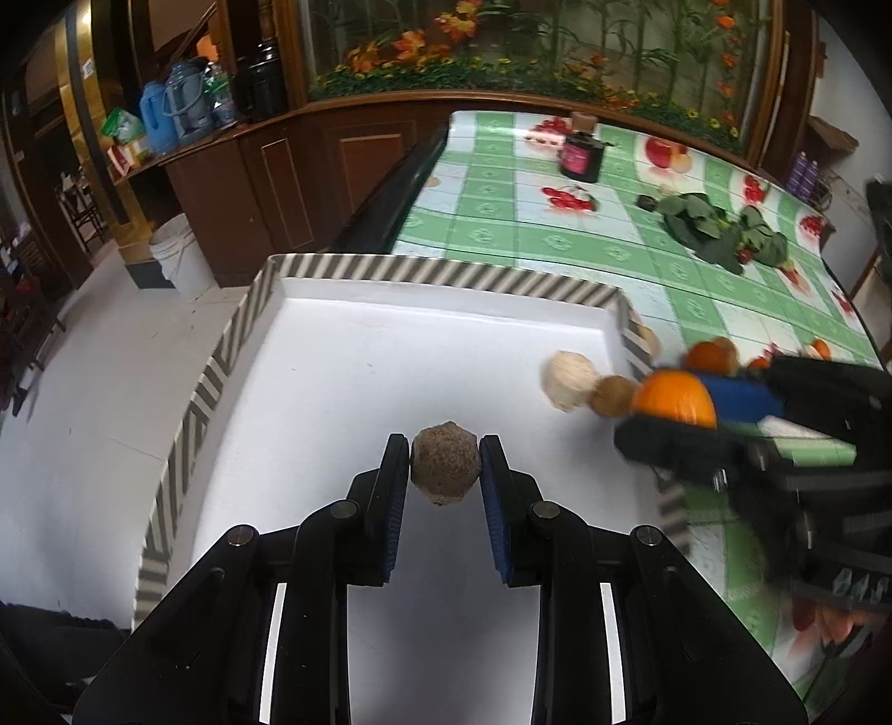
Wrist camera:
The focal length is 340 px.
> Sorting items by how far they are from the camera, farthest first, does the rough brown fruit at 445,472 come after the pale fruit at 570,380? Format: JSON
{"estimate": "yes"}
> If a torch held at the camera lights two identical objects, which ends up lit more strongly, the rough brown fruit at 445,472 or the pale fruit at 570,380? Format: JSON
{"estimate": "the rough brown fruit"}
